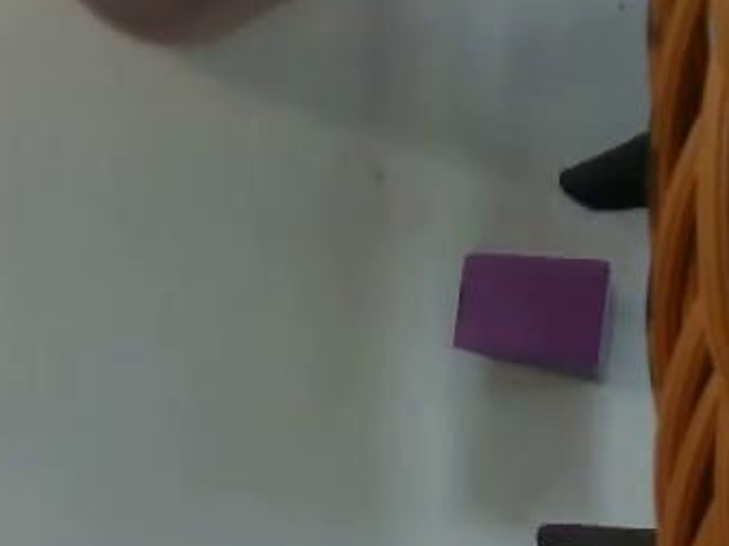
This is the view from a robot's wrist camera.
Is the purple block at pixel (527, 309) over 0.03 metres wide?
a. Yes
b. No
a
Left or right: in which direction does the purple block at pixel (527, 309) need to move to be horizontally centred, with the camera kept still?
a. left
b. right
a
